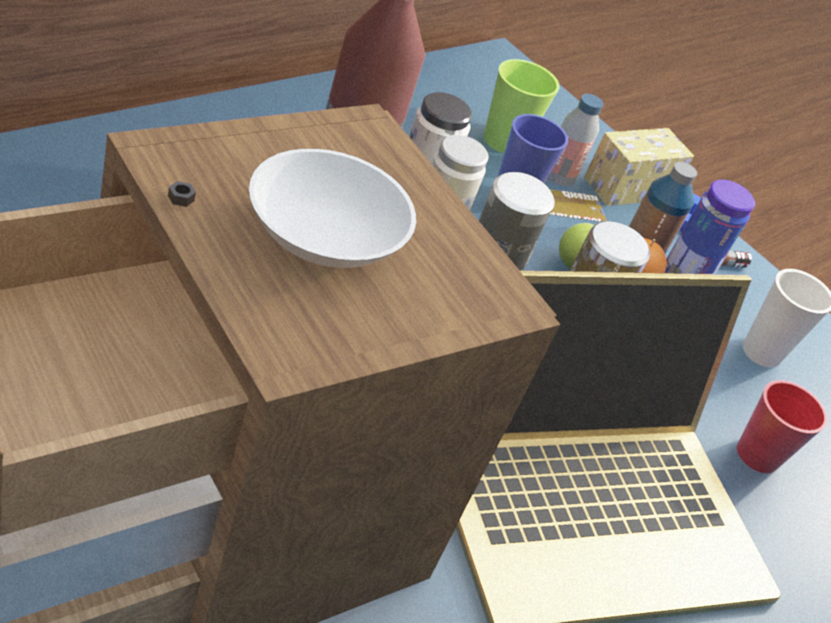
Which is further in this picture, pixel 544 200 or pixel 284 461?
pixel 544 200

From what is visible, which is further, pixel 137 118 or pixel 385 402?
pixel 137 118

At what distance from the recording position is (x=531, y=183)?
129.1 cm

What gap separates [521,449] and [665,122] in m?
2.556

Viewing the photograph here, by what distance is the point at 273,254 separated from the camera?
2.458ft

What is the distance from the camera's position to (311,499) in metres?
0.770

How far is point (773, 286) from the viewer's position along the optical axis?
1.297 meters

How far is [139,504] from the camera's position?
82.2 cm

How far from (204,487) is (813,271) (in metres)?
2.595

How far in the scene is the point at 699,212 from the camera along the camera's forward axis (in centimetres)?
134.6

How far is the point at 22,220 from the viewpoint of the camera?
760 millimetres

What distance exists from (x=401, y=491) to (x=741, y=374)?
0.633 metres

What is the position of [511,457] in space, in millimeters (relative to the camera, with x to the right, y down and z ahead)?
(96, 146, 1111)

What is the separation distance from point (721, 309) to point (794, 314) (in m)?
0.192

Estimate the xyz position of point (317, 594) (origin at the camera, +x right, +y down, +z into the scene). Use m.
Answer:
(-0.079, 0.227, 0.891)

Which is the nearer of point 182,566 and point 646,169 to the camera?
point 182,566

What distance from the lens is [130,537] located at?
2.423 ft
